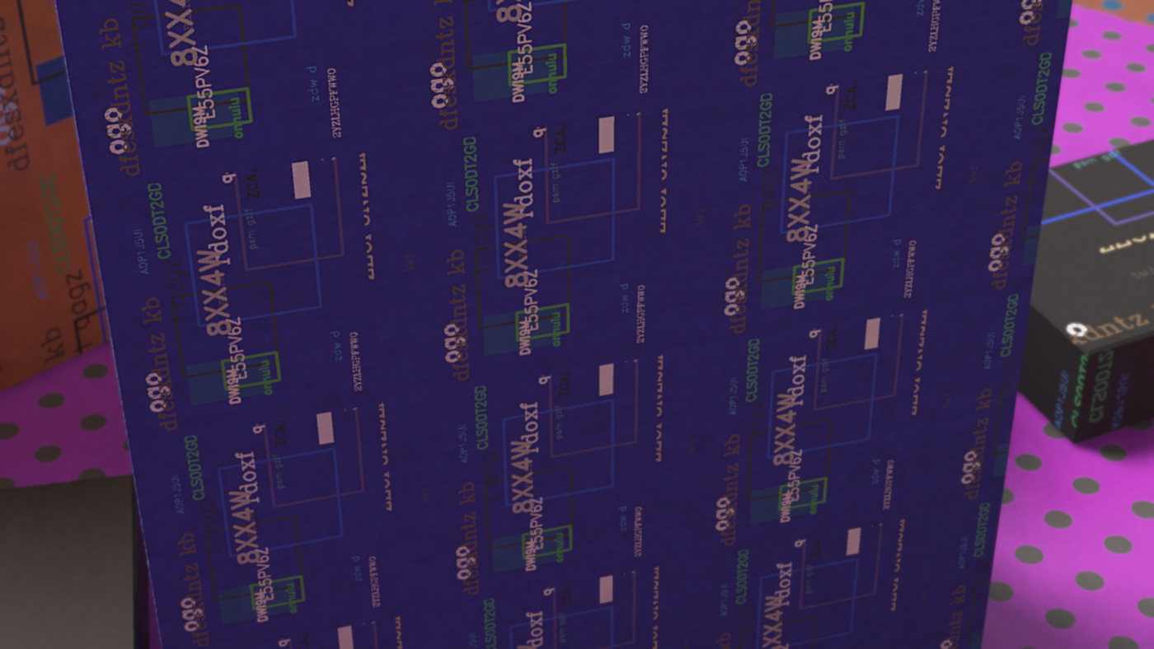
Find how much deeper the spot at [149, 627] is than the spot at [438, 367] in this image. 10.8 centimeters
If you measured from the camera, how much farther would the spot at [121, 442] be than the spot at [358, 495]? 15.0 centimeters
Need depth of the spot at [306, 257] from the camera. 35.9 centimeters
How far off is the spot at [454, 567] from the spot at [306, 257]? 7.8 centimeters
How far do you reckon the spot at [149, 627] is from the spot at [121, 442]? 6.8 centimeters
For this image, determine the depth of the spot at [454, 567]. 40.7 centimeters
